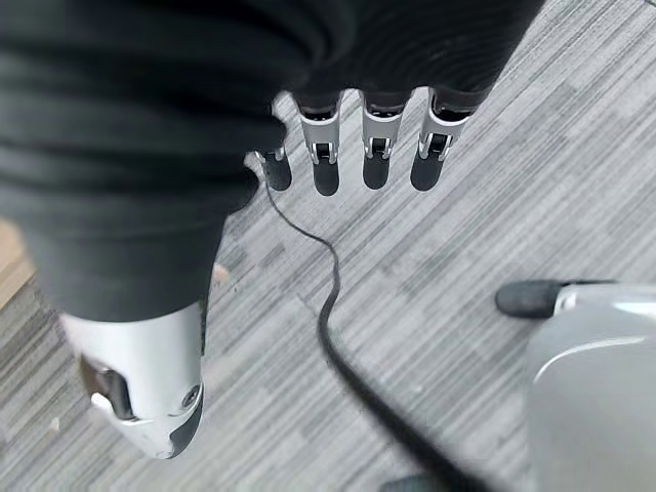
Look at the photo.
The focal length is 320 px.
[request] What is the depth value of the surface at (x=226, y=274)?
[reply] 0.699 m
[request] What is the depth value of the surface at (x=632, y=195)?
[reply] 0.555 m
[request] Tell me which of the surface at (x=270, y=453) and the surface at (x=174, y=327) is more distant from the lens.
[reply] the surface at (x=270, y=453)
